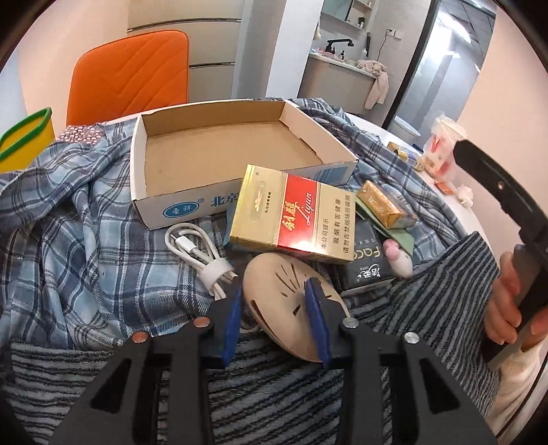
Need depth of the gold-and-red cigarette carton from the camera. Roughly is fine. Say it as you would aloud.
five inches
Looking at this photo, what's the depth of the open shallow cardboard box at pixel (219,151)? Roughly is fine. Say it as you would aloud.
ten inches
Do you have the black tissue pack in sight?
yes
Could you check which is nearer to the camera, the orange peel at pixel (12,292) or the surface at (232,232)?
not found
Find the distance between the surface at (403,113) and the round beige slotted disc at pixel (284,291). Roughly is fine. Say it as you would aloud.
one hundred forty-six inches
